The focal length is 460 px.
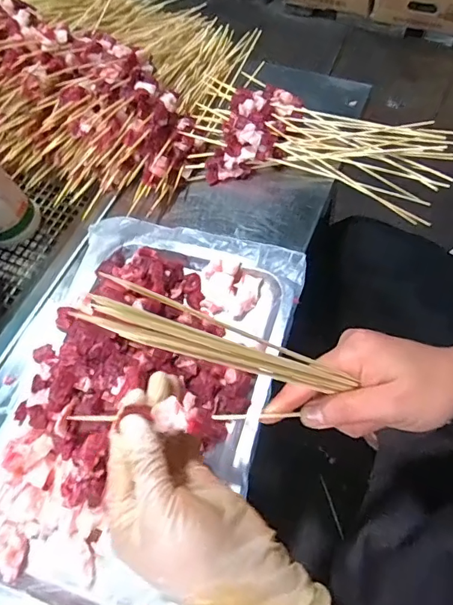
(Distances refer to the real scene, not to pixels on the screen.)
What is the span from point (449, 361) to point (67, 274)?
370 mm

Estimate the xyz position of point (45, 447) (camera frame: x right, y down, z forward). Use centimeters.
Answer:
(-13.9, 10.8, 40.0)

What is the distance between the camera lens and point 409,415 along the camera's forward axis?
28.5cm

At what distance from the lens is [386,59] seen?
4.690ft

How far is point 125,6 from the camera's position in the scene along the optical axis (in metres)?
0.609

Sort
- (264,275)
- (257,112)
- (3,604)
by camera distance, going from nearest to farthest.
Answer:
1. (3,604)
2. (264,275)
3. (257,112)

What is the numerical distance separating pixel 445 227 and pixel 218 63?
1028 millimetres

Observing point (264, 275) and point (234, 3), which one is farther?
point (234, 3)

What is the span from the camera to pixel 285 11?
1511 mm

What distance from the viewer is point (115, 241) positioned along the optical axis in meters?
0.489

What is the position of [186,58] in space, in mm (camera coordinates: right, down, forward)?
(-54, -328, 579)

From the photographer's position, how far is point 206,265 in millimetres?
470

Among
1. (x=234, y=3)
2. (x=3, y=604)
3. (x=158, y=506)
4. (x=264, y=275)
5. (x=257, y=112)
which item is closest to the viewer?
(x=158, y=506)

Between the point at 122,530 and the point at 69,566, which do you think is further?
the point at 69,566

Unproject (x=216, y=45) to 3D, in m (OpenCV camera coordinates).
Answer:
(-0.014, -0.363, 0.602)

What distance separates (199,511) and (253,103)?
1.361ft

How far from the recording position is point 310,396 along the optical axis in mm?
309

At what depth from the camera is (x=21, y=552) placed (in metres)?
0.393

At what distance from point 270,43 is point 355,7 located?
45.1 centimetres

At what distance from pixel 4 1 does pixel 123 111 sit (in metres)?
0.165

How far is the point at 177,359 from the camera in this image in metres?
0.404

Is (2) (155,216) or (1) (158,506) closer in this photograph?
(1) (158,506)

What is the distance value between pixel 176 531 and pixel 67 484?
15.3cm
